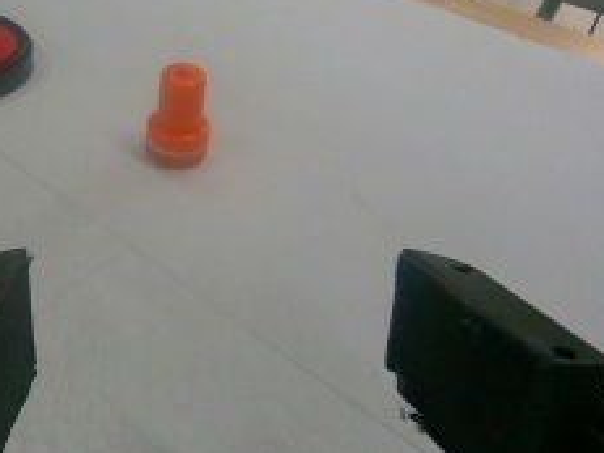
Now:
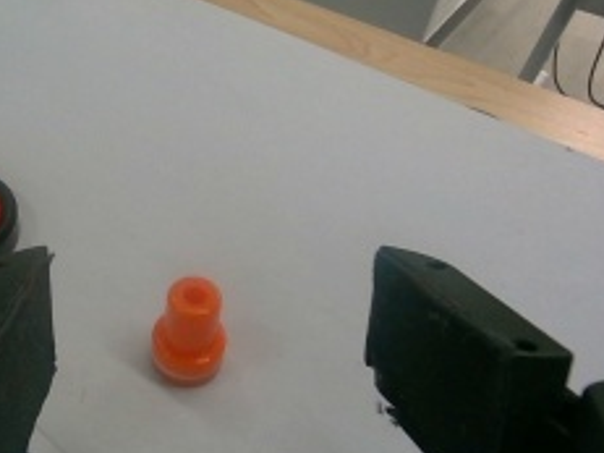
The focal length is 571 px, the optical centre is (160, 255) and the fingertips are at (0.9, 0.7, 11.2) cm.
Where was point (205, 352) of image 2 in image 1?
[190, 130]
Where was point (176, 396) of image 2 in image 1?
[167, 173]
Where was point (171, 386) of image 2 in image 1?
[165, 166]
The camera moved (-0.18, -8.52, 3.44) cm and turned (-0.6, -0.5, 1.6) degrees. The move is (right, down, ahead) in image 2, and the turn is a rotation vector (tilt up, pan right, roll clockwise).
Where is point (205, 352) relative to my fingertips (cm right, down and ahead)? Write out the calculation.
In image 1: (190, 130)
Lens distortion: small
Without the rotation = (190, 130) rotated by (0.6, 0.5, -1.6) degrees = (191, 123)
Parallax in y = 123 − 352 = -229 px
Pixels from centre = 123 − 255 = -132 px
Depth = (focal length × move down − pixels from centre × move ahead) ÷ parallax = (571 × (-8.52) − (-132) × 3.44) ÷ (-229) = (-4864.92 − (-454.08)) ÷ (-229) = -4410.84 ÷ (-229) = 19.3 cm
Right of the camera = (x − centre x) × depth ÷ focal length = (205 − 160) × 19.3 ÷ 571 = 1.5 cm
Down from the camera = (y − centre y) × depth ÷ focal length = (352 − 255) × 19.3 ÷ 571 = 3.3 cm
Offset = (right, down, depth) − fingertips = (1.5, 3.3, 19.3) − (0.9, 0.7, 11.2) = (0.6, 2.6, 8.1) cm
Would closing now pinch that exact spot? no
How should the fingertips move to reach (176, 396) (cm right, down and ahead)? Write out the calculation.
In image 1: (167, 173)
Lens distortion: small
Without the rotation = (167, 173) rotated by (0.6, 0.5, -1.6) degrees = (170, 167)
Parallax in y = 167 − 396 = -229 px
Pixels from centre = 167 − 255 = -88 px
Depth = (focal length × move down − pixels from centre × move ahead) ÷ parallax = (571 × (-8.52) − (-88) × 3.44) ÷ (-229) = (-4864.92 − (-302.72)) ÷ (-229) = -4562.2 ÷ (-229) = 19.9 cm
Right of the camera = (x − centre x) × depth ÷ focal length = (176 − 160) × 19.9 ÷ 571 = 0.6 cm
Down from the camera = (y − centre y) × depth ÷ focal length = (396 − 255) × 19.9 ÷ 571 = 4.9 cm
Offset = (right, down, depth) − fingertips = (0.6, 4.9, 19.9) − (0.9, 0.7, 11.2) = (-0.3, 4.2, 8.7) cm
Would closing now pinch that exact spot? no
